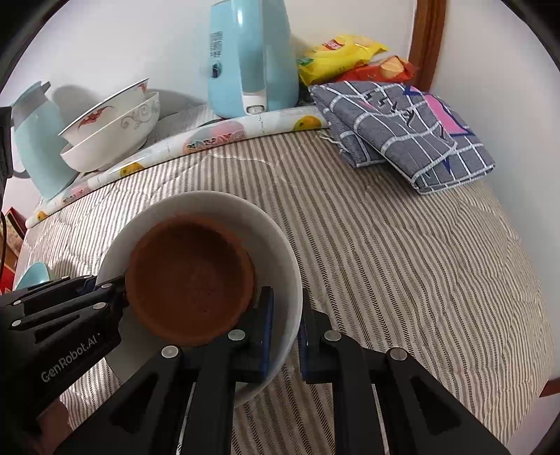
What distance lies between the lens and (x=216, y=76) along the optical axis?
0.23m

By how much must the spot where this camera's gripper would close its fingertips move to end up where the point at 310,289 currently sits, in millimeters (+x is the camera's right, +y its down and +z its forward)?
(19, 2, 30)

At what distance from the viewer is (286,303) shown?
0.328ft

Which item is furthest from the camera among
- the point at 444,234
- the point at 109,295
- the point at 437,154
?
the point at 437,154

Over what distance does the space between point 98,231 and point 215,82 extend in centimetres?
25.2

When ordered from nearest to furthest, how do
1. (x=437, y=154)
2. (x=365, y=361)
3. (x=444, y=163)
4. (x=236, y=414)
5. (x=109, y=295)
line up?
(x=365, y=361)
(x=109, y=295)
(x=236, y=414)
(x=437, y=154)
(x=444, y=163)

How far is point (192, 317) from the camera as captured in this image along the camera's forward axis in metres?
0.11

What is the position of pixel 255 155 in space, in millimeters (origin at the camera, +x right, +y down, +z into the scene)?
(-34, -100, 243)

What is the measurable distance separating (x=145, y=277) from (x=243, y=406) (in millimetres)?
107

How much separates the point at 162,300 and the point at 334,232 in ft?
0.47

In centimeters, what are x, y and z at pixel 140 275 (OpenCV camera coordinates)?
(-8.1, 2.1, 10.1)

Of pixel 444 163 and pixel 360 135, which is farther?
pixel 444 163

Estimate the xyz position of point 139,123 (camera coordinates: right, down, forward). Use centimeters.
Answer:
(-19.7, -15.8, 21.4)

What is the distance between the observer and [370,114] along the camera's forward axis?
0.636ft

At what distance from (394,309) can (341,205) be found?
0.11 m

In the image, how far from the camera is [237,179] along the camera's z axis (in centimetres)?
22.0

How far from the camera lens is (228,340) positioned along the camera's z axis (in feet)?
0.24

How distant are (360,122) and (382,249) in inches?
5.25

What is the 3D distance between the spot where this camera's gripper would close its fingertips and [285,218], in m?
0.08

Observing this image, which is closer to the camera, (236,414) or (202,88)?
(236,414)

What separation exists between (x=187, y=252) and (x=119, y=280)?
4.8 cm

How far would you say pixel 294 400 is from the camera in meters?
0.12

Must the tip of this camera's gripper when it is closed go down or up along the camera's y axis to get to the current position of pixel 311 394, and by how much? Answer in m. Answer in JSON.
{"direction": "down", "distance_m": 0.069}

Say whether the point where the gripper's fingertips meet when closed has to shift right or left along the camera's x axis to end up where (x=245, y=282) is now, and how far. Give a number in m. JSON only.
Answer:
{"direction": "left", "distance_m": 0.021}

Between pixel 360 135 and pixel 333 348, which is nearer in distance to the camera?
pixel 333 348

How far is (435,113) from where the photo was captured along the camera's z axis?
0.23 metres

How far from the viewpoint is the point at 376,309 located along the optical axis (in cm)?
14.9
